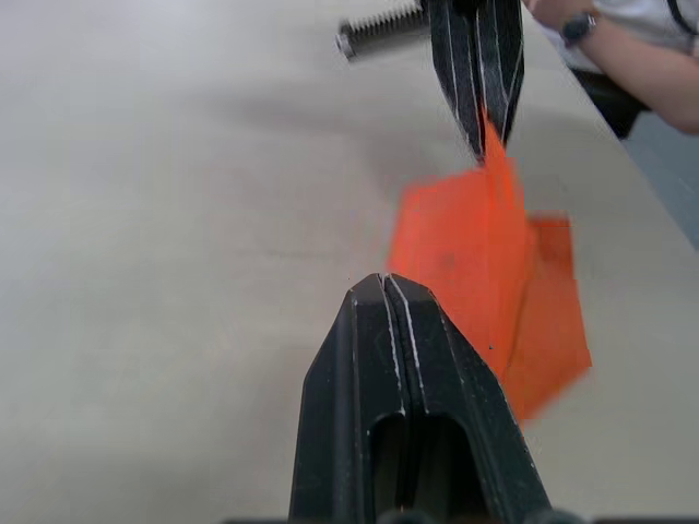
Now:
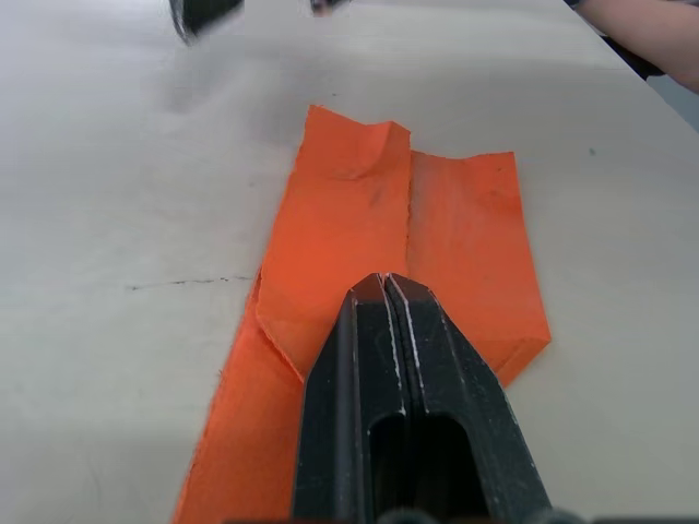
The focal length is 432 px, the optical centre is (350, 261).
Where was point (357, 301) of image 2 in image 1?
on the gripper
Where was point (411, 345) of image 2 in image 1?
on the gripper
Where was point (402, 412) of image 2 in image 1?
on the gripper
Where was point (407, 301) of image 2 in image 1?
on the gripper
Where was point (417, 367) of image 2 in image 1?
on the gripper
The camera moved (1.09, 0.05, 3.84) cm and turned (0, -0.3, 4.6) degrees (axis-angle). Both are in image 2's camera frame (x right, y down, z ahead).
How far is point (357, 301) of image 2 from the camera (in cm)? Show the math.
Match in image 1: it moves with the camera, so can't triangulate
Estimated depth ≈ 7.3 cm
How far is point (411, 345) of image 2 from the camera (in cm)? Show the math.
Match in image 1: it moves with the camera, so can't triangulate
Estimated depth ≈ 6.7 cm
